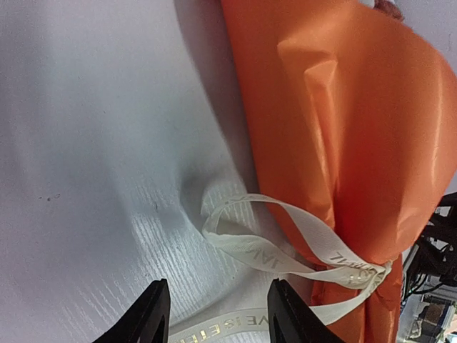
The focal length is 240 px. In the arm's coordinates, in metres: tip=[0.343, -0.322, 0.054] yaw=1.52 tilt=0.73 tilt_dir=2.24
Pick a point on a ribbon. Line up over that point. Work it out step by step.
Ribbon: pixel (285, 261)
Spot straight below the gripper: (175, 256)
Offset right in the picture ≈ 0.065 m
Offset up in the picture ≈ -0.010 m
Picture right, in the arm's axes = (cos(yaw), sin(yaw)) = (cos(1.52), sin(1.52)) = (0.051, 0.999)
Picture up, in the arm's axes = (-sin(yaw), cos(yaw)) = (-0.999, 0.051)
Move = offset right · picture right + offset up · picture up = 0.065 · (0.051, 0.999) + (-0.010) · (-0.999, 0.051) = (0.013, 0.064) m
New position = tip + move = (0.343, -0.322) + (0.013, 0.064) = (0.356, -0.258) m
Distance to move = √(0.013² + 0.064²) = 0.065 m
Lined up before the move (within 0.02 m)? 0.065 ≥ 0.02, so no
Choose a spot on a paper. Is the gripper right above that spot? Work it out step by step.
Paper: pixel (335, 128)
Spot straight below the gripper: (175, 256)
Offset right in the picture ≈ 0.056 m
Offset up in the picture ≈ 0.071 m
Picture right, in the arm's axes = (cos(yaw), sin(yaw)) = (cos(1.52), sin(1.52)) = (0.051, 0.999)
Picture up, in the arm's axes = (-sin(yaw), cos(yaw)) = (-0.999, 0.051)
Move = offset right · picture right + offset up · picture up = 0.056 · (0.051, 0.999) + 0.071 · (-0.999, 0.051) = (-0.068, 0.060) m
New position = tip + move = (0.343, -0.322) + (-0.068, 0.060) = (0.275, -0.262) m
Distance to move = √((-0.068)² + 0.060²) = 0.091 m
Lined up (within 0.02 m)? 0.091 ≥ 0.02, so no
